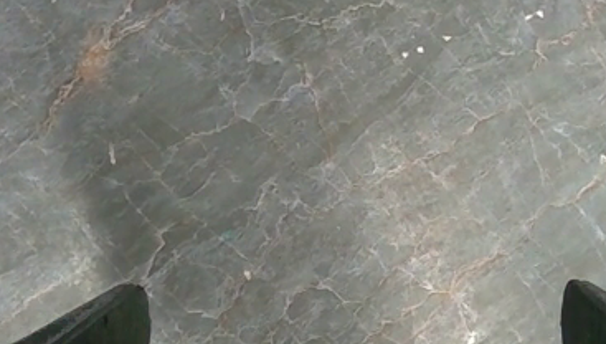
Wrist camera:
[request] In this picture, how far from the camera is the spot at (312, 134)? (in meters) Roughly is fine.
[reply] About 0.30 m.
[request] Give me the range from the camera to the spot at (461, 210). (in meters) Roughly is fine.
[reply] Roughly 0.32 m.
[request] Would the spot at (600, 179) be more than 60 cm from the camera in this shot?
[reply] no
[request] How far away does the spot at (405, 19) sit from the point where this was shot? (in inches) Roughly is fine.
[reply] Estimated at 12 in.
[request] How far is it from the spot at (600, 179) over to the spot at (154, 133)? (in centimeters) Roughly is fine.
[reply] roughly 20 cm
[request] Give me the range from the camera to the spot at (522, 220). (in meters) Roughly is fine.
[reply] It's roughly 0.32 m from the lens.
